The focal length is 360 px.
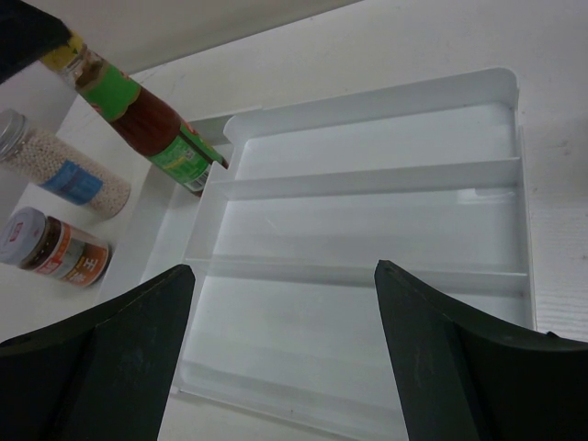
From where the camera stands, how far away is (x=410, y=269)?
10.36 inches

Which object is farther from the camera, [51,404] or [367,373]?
[367,373]

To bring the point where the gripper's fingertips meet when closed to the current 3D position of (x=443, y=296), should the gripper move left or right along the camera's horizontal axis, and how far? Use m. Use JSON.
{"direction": "right", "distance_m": 0.047}

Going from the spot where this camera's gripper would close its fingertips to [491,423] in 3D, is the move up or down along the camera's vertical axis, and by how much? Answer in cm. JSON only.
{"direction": "down", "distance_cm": 1.7}

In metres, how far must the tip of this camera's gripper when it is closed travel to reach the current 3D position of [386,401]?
0.144

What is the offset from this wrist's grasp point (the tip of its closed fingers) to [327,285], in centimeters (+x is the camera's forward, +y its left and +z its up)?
(14.0, -3.0, -3.0)

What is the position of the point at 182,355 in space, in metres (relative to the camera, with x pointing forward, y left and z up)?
(0.319, 0.100, -0.116)

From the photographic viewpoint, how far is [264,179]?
0.353 metres

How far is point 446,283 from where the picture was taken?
249 mm

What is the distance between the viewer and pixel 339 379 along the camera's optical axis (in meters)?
0.253

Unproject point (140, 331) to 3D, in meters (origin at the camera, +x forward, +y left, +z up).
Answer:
(0.099, 0.043, -0.030)

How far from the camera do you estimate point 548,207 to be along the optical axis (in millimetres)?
244

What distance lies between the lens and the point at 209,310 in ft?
1.074

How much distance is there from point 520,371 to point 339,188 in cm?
27.3

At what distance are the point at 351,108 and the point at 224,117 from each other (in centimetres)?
13.4

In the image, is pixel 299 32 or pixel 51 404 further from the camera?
pixel 299 32

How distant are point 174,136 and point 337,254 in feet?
0.592

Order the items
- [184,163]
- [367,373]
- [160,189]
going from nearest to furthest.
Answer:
[367,373]
[184,163]
[160,189]

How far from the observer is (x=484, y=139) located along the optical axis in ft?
0.929

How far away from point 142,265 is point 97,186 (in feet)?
0.410

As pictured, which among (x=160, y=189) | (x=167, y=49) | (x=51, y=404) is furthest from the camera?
(x=167, y=49)

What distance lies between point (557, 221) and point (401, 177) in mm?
109

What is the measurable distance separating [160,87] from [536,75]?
498 mm

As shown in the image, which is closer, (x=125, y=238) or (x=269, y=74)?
(x=125, y=238)

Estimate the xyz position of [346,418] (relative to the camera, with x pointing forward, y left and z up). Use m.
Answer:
(0.241, -0.034, -0.131)

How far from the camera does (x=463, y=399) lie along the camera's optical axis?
0.234ft

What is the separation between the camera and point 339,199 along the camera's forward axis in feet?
1.046
